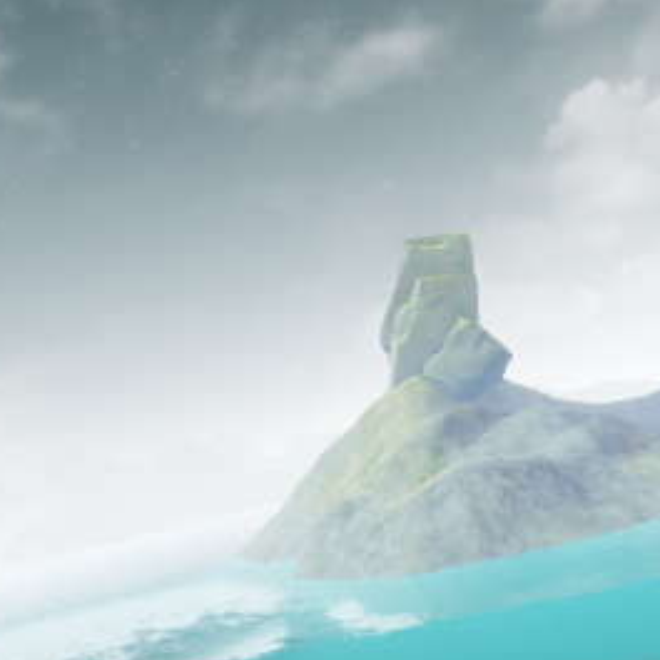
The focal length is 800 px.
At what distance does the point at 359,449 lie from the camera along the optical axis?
69.0 meters

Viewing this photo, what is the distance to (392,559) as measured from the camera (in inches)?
1613

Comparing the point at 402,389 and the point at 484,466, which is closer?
the point at 484,466

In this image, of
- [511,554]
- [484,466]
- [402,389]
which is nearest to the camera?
[511,554]

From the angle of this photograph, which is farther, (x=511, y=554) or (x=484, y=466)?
(x=484, y=466)

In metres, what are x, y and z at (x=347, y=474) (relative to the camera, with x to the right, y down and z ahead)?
(1.33, 12.63, 66.87)

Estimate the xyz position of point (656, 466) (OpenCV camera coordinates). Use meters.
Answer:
(17.47, 7.68, 43.60)

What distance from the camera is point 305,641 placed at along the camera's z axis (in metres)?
40.8

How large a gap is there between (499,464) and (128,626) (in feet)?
135

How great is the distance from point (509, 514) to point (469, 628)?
826 cm

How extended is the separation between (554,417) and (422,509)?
12624 mm

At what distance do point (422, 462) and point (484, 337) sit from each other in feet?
75.4

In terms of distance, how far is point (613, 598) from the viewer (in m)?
32.6

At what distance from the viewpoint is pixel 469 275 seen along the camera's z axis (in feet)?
247

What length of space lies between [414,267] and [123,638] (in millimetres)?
42857

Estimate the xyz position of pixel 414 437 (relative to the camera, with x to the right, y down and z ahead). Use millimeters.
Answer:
(5394, 7300, 51921)

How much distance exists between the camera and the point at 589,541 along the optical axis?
125ft

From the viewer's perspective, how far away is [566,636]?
103 feet

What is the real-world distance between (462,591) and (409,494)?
9.35 meters

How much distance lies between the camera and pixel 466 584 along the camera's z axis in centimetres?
3757

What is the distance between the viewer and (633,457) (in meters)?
45.8

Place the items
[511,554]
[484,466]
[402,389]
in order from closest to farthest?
[511,554], [484,466], [402,389]
